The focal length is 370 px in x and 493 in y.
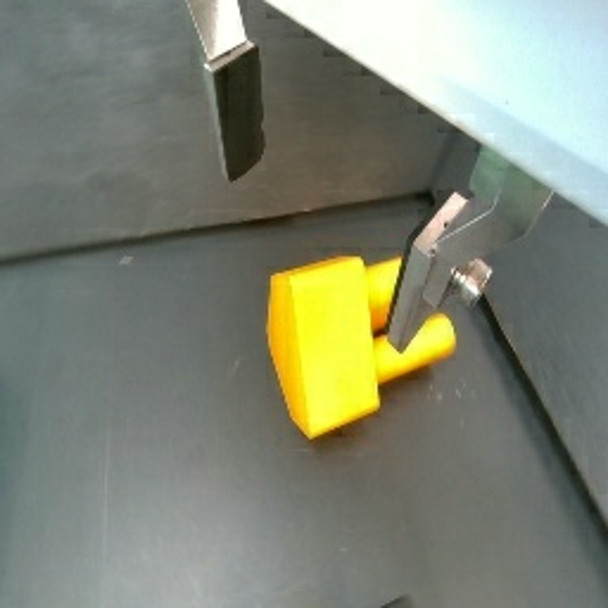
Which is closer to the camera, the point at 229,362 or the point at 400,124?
the point at 229,362

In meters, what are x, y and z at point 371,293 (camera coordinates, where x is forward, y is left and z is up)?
(0.200, -0.040, 0.004)

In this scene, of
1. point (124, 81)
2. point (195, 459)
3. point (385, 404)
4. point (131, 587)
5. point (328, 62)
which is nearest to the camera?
point (131, 587)

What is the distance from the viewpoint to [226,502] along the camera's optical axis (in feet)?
0.637

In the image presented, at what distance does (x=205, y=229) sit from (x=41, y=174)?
113 millimetres

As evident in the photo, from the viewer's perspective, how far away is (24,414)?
0.210 meters

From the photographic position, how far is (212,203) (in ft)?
0.904

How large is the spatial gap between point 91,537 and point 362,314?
0.160m

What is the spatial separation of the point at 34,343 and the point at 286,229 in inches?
7.08

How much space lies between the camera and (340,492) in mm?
199

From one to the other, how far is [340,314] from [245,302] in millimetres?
91

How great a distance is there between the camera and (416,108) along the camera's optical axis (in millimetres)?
294

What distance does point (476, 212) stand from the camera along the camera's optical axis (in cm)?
10.5

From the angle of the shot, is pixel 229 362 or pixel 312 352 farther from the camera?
pixel 229 362

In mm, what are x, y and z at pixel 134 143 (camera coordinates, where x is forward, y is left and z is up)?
(260, 115, 85)

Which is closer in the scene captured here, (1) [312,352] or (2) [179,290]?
(1) [312,352]

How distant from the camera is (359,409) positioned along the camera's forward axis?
19.3 centimetres

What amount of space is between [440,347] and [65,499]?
8.43 inches

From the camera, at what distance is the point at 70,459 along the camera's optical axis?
0.200m

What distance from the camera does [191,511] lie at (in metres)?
0.191

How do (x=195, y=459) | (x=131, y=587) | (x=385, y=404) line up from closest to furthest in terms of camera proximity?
(x=131, y=587), (x=195, y=459), (x=385, y=404)

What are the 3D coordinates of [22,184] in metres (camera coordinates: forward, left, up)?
(0.250, 0.187, 0.061)

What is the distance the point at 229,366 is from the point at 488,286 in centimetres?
18.1
